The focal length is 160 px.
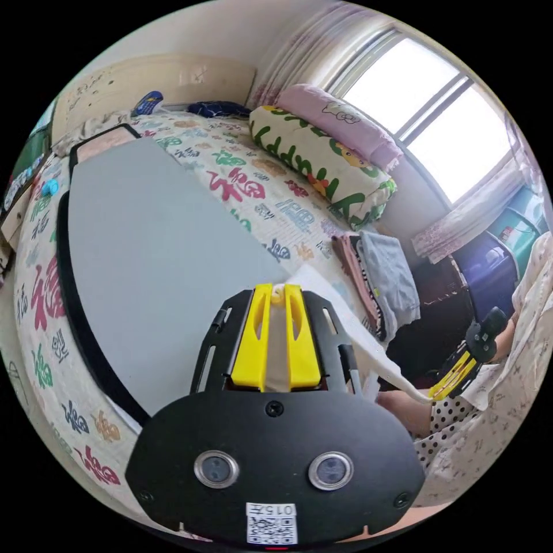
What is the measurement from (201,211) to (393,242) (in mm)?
998

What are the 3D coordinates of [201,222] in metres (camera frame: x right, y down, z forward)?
(-0.275, -0.211, 0.500)

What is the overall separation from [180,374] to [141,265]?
0.300 m

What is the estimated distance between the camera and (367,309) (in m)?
0.721

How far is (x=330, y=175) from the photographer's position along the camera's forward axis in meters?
0.873

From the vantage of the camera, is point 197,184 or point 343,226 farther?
point 343,226

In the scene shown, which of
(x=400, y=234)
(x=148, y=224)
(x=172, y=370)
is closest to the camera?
(x=172, y=370)

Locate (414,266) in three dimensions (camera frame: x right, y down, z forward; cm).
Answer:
(140.7, -17.0, 136.1)

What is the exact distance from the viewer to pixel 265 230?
0.629m

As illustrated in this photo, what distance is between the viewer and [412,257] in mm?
1377

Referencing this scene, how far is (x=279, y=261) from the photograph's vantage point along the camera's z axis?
23.32 inches

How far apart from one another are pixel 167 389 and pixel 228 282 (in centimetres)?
32.6

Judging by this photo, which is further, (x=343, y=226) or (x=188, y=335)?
(x=343, y=226)

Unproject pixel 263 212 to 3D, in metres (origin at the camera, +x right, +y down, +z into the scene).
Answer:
(-0.076, -0.310, 0.671)

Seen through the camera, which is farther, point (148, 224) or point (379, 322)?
point (379, 322)

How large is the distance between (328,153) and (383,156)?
0.380m

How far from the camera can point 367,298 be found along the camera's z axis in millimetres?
719

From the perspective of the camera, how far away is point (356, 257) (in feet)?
2.402

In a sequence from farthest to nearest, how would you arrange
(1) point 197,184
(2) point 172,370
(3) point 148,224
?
(1) point 197,184 > (3) point 148,224 > (2) point 172,370

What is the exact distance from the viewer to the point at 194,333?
356 millimetres

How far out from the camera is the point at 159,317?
0.324m

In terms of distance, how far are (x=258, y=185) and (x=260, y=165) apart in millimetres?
251

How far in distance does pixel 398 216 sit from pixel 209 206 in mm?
1727
